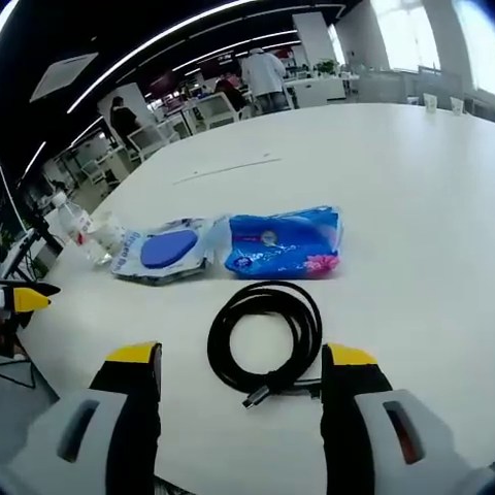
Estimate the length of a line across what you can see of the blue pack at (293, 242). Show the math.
True size ≈ 12.9 cm
Opposite edges: (232, 245), (341, 241)
Size in pixels = sqrt((341 - 232)^2 + (245 - 241)^2) = 109 px
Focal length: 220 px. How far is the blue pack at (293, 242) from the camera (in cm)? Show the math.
Depth = focal length * true size / size in pixels = 220 * 12.9 / 109 = 26.0 cm
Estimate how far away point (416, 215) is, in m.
0.220
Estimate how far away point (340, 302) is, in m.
0.189
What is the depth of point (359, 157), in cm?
36.3
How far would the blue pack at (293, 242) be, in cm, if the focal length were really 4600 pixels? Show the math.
Depth = focal length * true size / size in pixels = 4600 * 12.9 / 109 = 544.4 cm
